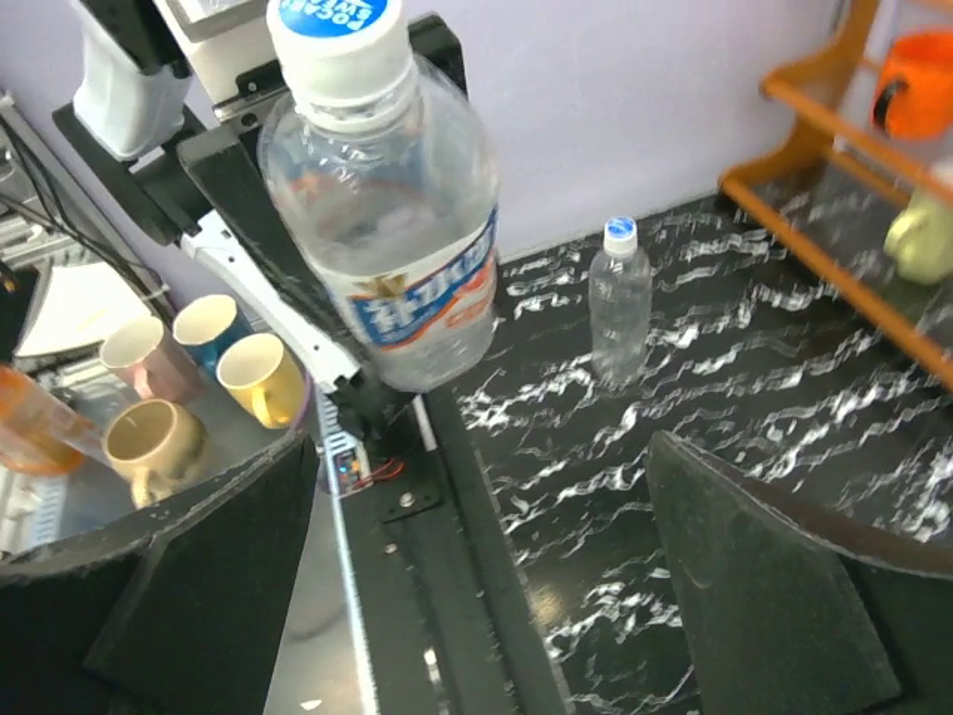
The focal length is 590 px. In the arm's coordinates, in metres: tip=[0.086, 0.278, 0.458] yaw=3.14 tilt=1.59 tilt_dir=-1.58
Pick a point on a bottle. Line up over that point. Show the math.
Bottle: pixel (378, 164)
Spot straight below the gripper: below the image
Error right in the image ≈ -0.016 m
Error up in the image ≈ 0.054 m
Image right, in the arm's axes = (cos(yaw), sin(yaw)) = (cos(3.14), sin(3.14)) = (-1.000, 0.002)
Image up, in the arm's axes = (-sin(yaw), cos(yaw)) = (-0.002, -1.000)
Move = error right × image right + error up × image up = -0.016 × (-1.000, 0.002) + 0.054 × (-0.002, -1.000) = (0.016, -0.054) m
Goal = tip + move = (0.086, 0.278) + (0.016, -0.054) = (0.102, 0.224) m
Length of the move = √(0.016² + (-0.054)²) = 0.056 m
Already lined up (within 0.02 m)? 0.056 ≥ 0.02, so no
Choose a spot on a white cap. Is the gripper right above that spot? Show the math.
White cap: pixel (620, 239)
Spot straight below the gripper: below the image
Error right in the image ≈ 0.089 m
Error up in the image ≈ 0.360 m
Image right, in the arm's axes = (cos(yaw), sin(yaw)) = (cos(3.14), sin(3.14)) = (-1.000, 0.002)
Image up, in the arm's axes = (-sin(yaw), cos(yaw)) = (-0.002, -1.000)
Move = error right × image right + error up × image up = 0.089 × (-1.000, 0.002) + 0.360 × (-0.002, -1.000) = (-0.090, -0.360) m
Goal = tip + move = (0.086, 0.278) + (-0.090, -0.360) = (-0.004, -0.082) m
Length of the move = √((-0.090)² + (-0.360)²) = 0.371 m
Lined up (within 0.02 m)? 0.371 ≥ 0.02, so no
